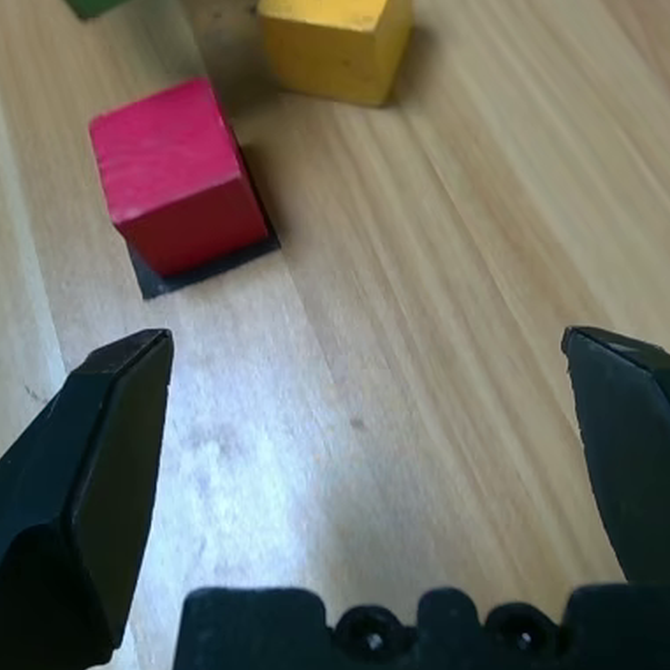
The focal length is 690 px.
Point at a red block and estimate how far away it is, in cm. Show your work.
Pixel: (183, 204)
Edges: (142, 101), (206, 261)
Size in the image = sqrt((206 - 142)**2 + (261 - 101)**2) = 172 px
Real size ~ 5.3 cm
Depth = focal length * real size / size in the image = 690 * 5.3 / 172 = 21.3 cm
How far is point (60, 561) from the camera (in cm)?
8.0
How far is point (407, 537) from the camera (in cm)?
19.3
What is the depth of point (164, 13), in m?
0.274
